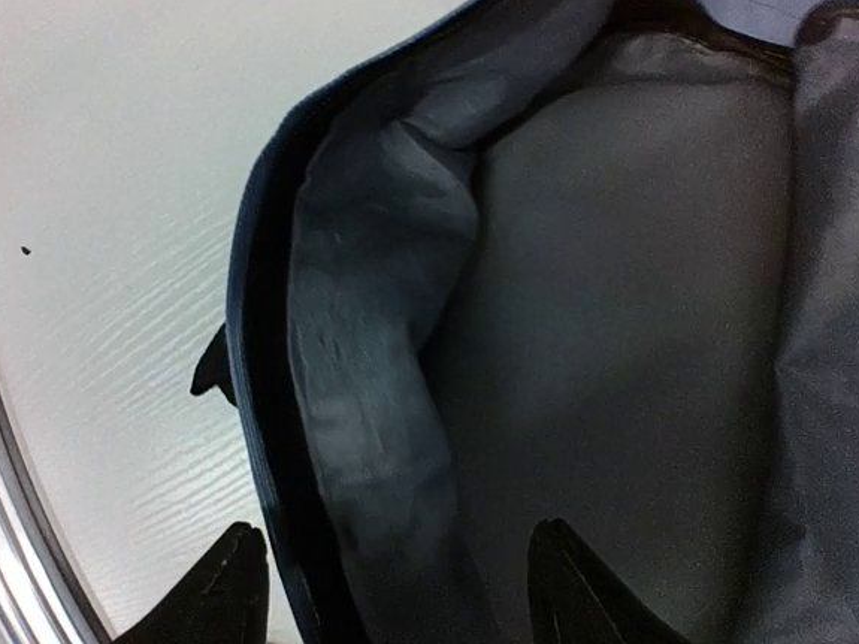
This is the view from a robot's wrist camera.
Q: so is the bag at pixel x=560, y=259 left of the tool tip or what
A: No.
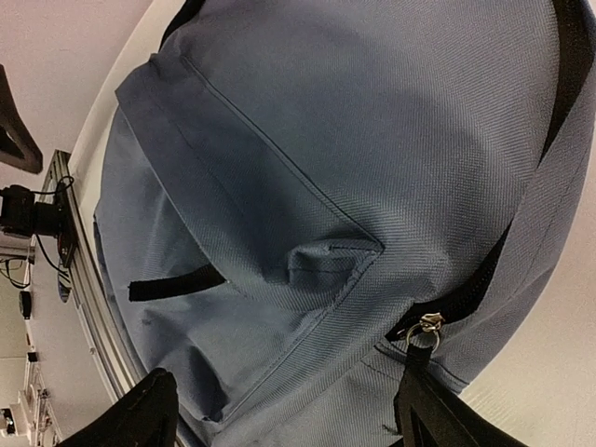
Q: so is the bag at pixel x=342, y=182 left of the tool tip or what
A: No.
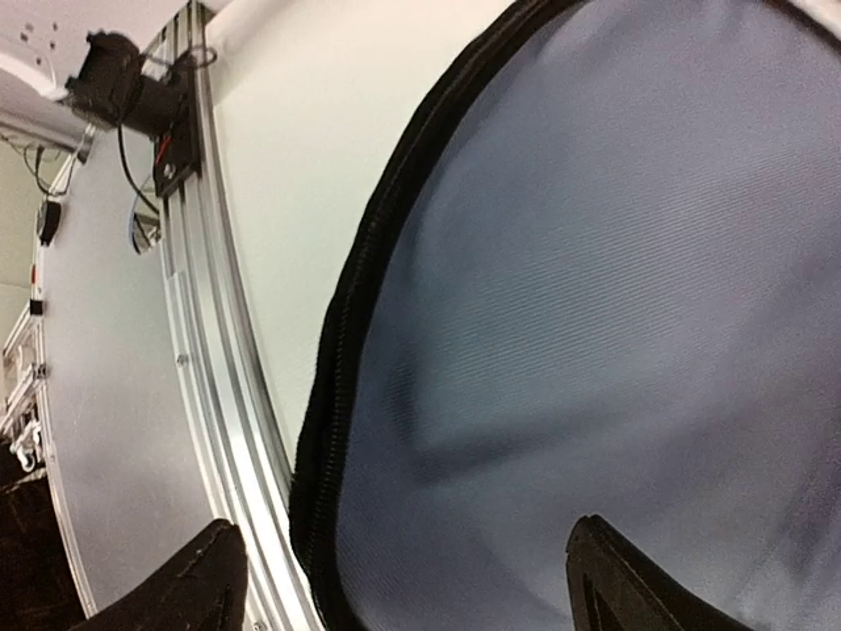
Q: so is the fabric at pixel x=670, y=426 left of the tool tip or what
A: No.
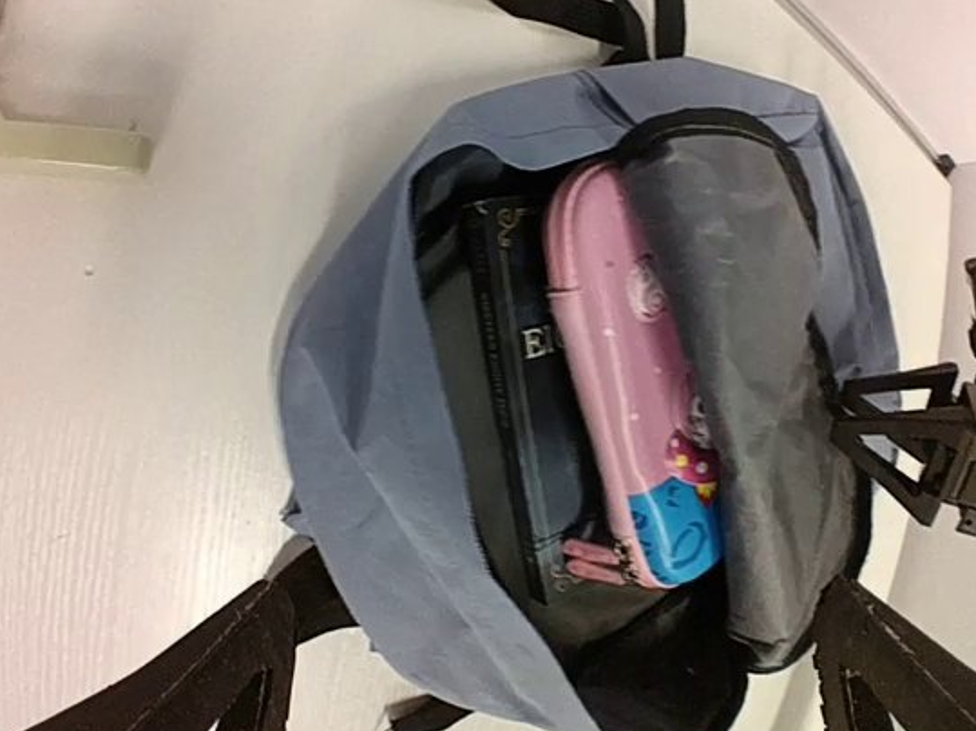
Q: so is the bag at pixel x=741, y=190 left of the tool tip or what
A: No.
